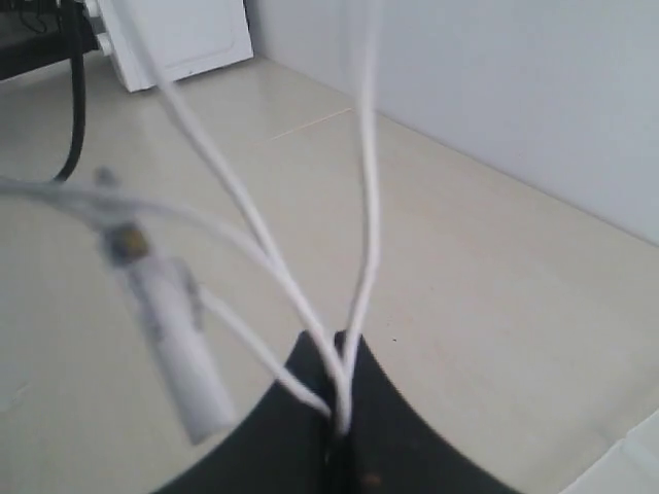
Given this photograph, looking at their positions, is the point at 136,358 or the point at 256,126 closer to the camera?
the point at 136,358

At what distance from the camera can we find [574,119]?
1.903 ft

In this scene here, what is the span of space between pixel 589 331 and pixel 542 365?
0.210ft

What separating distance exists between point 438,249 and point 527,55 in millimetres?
249

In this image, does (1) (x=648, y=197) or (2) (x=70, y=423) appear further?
(1) (x=648, y=197)

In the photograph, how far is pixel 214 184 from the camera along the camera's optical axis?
0.773 metres

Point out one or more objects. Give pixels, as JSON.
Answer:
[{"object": "cable", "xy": [370, 206]}]

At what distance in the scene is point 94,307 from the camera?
58.7cm

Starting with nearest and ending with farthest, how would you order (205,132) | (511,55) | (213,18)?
1. (511,55)
2. (205,132)
3. (213,18)

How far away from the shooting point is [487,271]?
1.827ft

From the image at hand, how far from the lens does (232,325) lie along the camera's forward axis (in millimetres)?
537

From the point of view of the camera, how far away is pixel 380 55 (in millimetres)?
835

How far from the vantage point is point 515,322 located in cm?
49.7

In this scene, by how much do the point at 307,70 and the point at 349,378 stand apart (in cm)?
105.1

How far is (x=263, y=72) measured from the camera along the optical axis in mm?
1138

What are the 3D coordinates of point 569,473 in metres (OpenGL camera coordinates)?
(0.179, -0.183, -0.380)

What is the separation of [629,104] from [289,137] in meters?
0.512

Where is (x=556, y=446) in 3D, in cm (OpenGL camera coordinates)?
(17.7, -17.0, -39.8)
